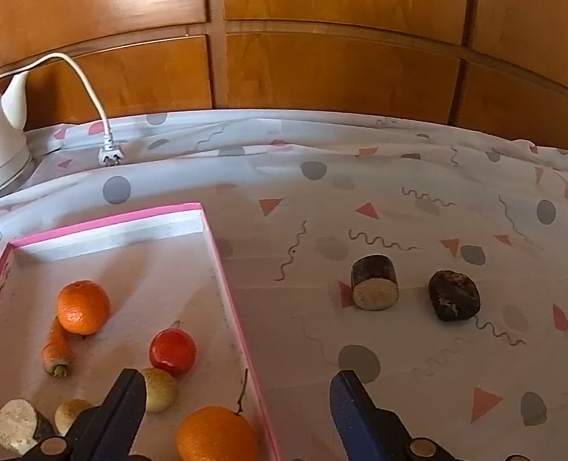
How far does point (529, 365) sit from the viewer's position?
0.228m

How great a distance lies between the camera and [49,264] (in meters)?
0.272

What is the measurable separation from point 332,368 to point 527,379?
165 mm

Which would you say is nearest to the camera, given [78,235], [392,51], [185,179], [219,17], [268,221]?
[78,235]

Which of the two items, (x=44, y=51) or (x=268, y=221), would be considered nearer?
(x=268, y=221)

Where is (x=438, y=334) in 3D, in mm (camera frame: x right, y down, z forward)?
(122, 76, 251)

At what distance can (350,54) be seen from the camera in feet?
1.577

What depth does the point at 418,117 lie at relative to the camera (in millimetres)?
548

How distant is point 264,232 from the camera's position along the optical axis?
33.3 centimetres

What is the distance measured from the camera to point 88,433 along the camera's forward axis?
0.215 ft

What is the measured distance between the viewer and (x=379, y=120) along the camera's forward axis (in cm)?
52.9

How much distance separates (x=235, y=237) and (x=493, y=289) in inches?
9.87

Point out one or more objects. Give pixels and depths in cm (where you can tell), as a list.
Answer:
- pale round fruit [159, 389]: 17.3 cm
- small carrot [56, 350]: 18.6 cm
- dark lumpy fruit [453, 295]: 25.8 cm
- orange [217, 443]: 14.2 cm
- red tomato-like fruit [171, 351]: 19.4 cm
- pink-rimmed tray [233, 295]

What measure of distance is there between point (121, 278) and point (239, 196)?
6.22 inches

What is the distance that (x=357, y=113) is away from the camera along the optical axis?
1.764ft

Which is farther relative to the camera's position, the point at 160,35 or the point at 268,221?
the point at 160,35

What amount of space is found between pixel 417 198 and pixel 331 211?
11.8 centimetres

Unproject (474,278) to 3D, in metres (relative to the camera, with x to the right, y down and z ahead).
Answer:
(0.184, 0.039, 0.306)
